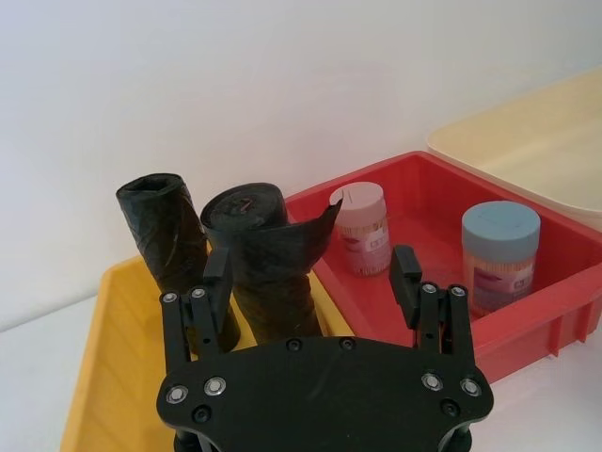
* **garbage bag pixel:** (162, 227)
